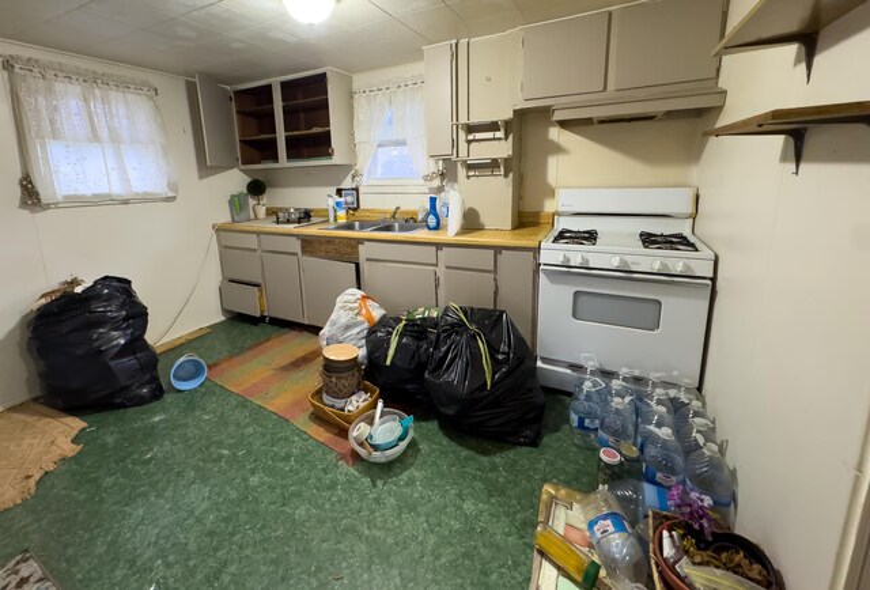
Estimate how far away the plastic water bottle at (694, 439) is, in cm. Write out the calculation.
Opposite edges: (679, 441), (715, 427)
Actual size ≈ 15.0 cm
Size in the image = √((715 − 679)² + (441 − 427)²) = 39 px
Focal length ≈ 400 px
Depth = focal length × actual size / size in the image = 400 × 15.0 / 39 = 153.8 cm
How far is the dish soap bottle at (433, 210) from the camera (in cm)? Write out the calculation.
Opposite edges: (433, 195), (433, 230)
Actual size ≈ 24.9 cm
Size in the image = 230 − 195 = 35 px
Depth = focal length × actual size / size in the image = 400 × 24.9 / 35 = 284.6 cm
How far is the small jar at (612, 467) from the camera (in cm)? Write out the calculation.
Opposite edges: (606, 446), (606, 488)
Actual size ≈ 16.2 cm
Size in the image = 488 − 446 = 42 px
Depth = focal length × actual size / size in the image = 400 × 16.2 / 42 = 154.3 cm
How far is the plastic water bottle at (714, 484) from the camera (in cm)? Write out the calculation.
Opposite edges: (686, 456), (734, 522)
Actual size ≈ 28.0 cm
Size in the image = √((734 − 686)² + (522 − 456)²) = 82 px
Depth = focal length × actual size / size in the image = 400 × 28.0 / 82 = 136.6 cm
